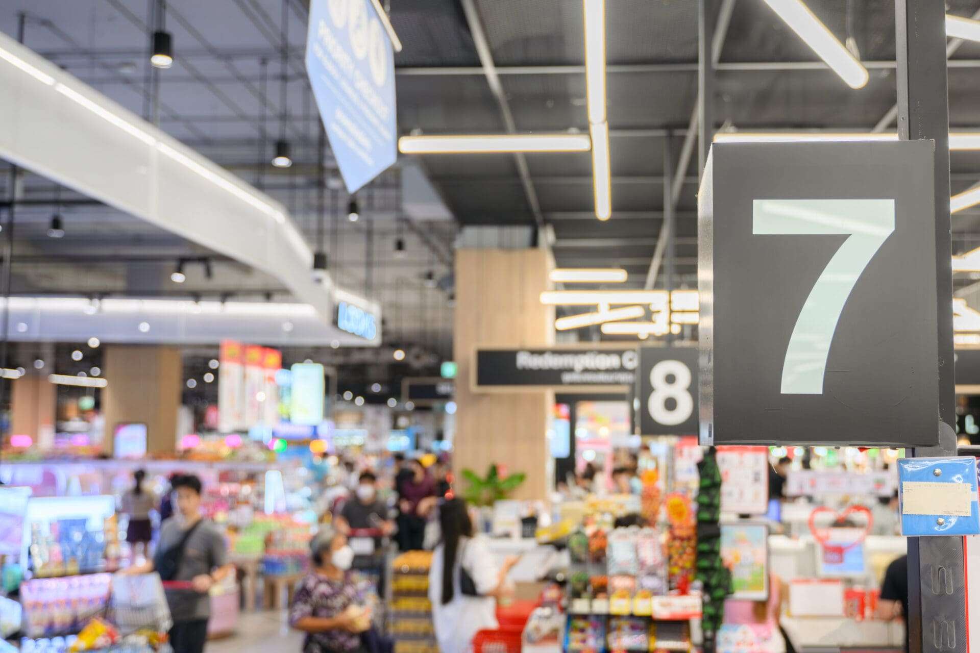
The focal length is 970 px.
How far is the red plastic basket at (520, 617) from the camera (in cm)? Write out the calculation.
Endpoints: (498, 606), (538, 605)
Real span ≈ 32.9 cm
Span in the image = √((538 - 498)² + (606 - 605)²) = 40 px
Distance = focal length × real span / span in the image = 970 × 32.9 / 40 = 797.8 cm
